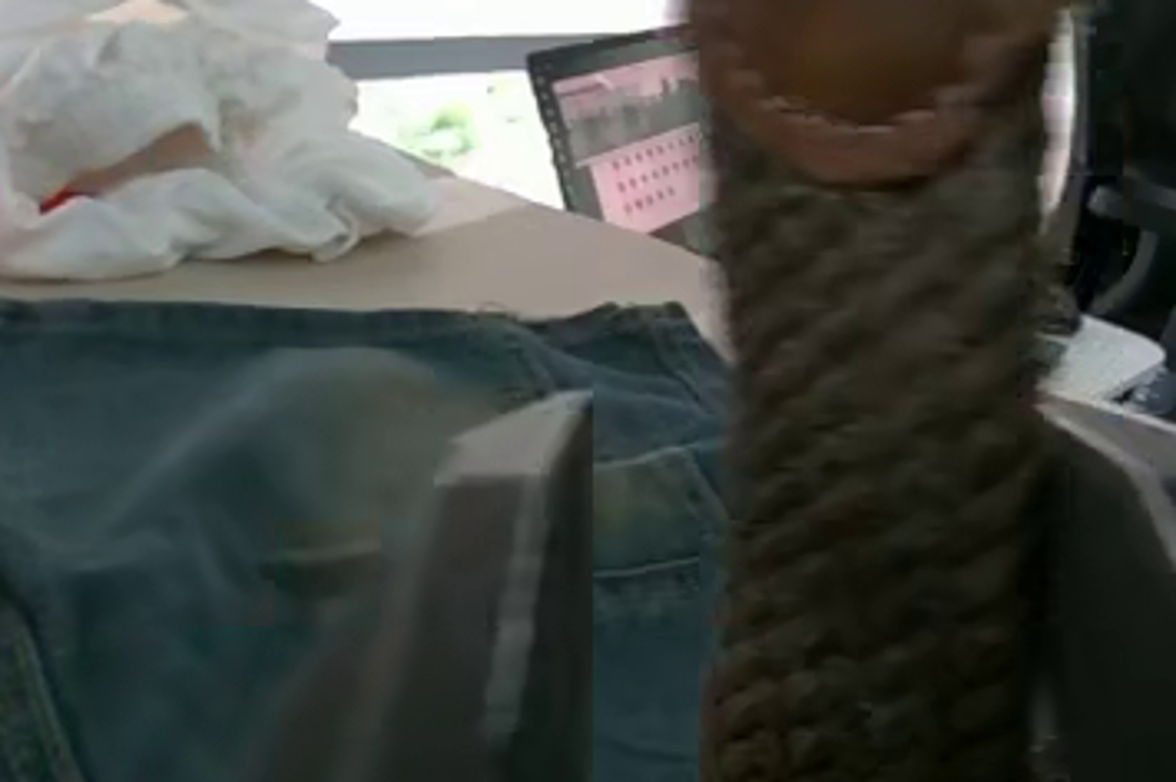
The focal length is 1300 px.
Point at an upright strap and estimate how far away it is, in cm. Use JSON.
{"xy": [886, 425], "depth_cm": 8.9}
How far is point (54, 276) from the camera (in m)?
0.480
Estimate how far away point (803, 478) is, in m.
0.094
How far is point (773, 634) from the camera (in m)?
0.103
